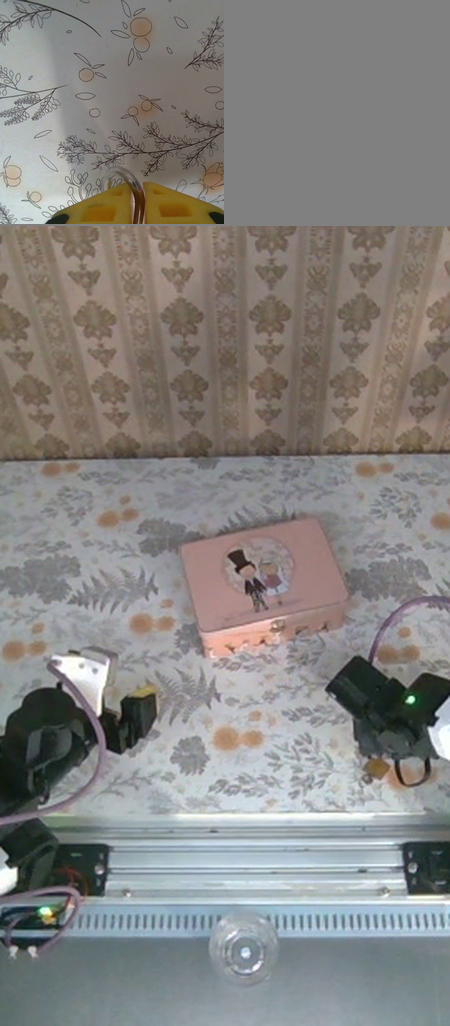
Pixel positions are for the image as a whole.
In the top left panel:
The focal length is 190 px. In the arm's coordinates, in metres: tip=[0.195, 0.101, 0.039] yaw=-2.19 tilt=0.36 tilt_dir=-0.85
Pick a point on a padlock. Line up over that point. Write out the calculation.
Padlock: at (120, 172)
Where the gripper would land: (133, 170)
Error right in the image ~ -0.008 m
Error up in the image ~ -0.001 m
Image right, in the arm's axes = (cos(yaw), sin(yaw)) = (cos(-2.19), sin(-2.19)) = (-0.580, -0.814)
Image up, in the arm's axes = (-sin(yaw), cos(yaw)) = (0.814, -0.580)
Move = error right * image right + error up * image up = -0.008 * (-0.580, -0.814) + (-0.001) * (0.814, -0.580) = (0.004, 0.007) m
Target = tip + move = (0.195, 0.101) + (0.004, 0.007) = (0.199, 0.108) m
Distance to move = sqrt(0.004**2 + 0.007**2) = 0.008 m
Already lined up (within 0.02 m)? 0.008 < 0.02, so yes
